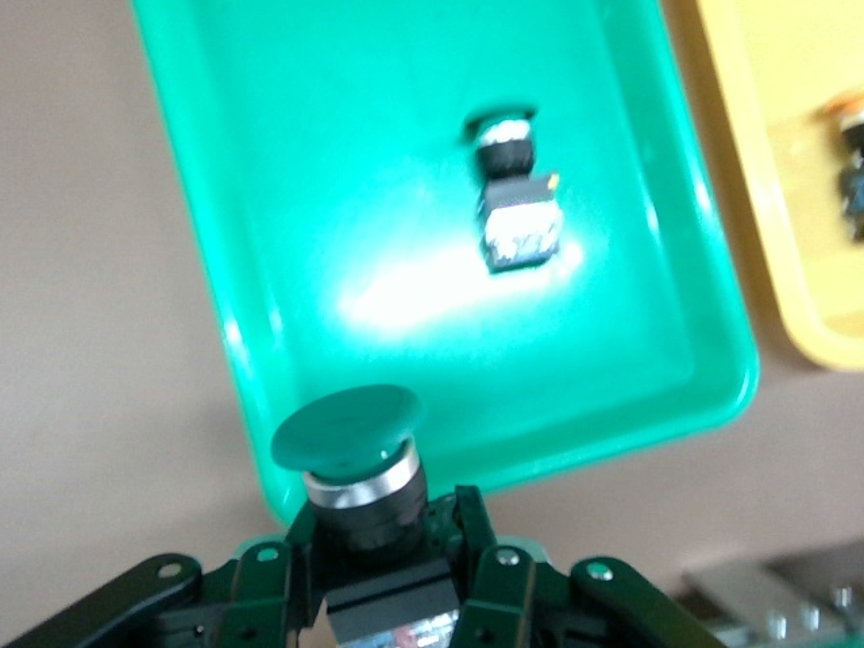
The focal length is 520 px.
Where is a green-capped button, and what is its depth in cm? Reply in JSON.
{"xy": [348, 429], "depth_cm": 12.9}
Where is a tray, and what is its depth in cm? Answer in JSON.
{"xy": [272, 203], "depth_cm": 28.2}
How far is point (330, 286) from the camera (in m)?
0.281
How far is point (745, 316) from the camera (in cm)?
26.0
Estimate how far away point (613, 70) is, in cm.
28.4
